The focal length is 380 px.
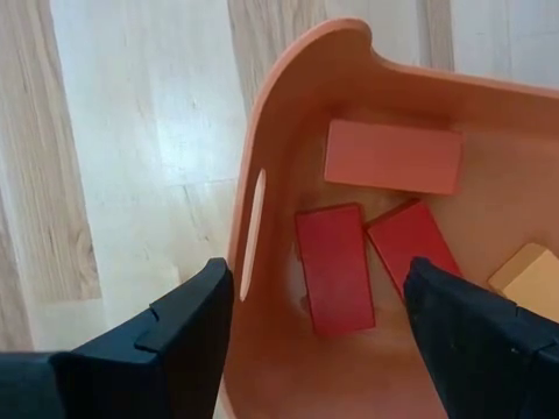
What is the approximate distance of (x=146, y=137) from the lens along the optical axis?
7.46 inches

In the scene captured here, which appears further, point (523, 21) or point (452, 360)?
point (523, 21)

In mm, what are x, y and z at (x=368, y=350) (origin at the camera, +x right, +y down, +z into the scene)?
(47, 75, 199)

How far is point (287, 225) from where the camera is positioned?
0.193m

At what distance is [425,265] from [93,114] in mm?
170

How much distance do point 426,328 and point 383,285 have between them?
108 mm

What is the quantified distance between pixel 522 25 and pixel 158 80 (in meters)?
0.179

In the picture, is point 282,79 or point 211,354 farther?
point 282,79

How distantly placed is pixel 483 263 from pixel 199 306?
17.1cm

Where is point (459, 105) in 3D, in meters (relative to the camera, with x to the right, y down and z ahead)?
(0.078, -0.045, 0.163)

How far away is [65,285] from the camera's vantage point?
20.0cm

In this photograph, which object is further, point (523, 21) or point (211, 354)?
point (523, 21)

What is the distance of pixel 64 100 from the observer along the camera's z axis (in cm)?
18.6

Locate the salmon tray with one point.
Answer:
[291, 93]

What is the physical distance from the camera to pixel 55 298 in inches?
7.93

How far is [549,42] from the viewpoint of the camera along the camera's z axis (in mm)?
181

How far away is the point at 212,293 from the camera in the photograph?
83 mm

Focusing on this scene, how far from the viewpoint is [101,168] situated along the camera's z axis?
0.627 ft
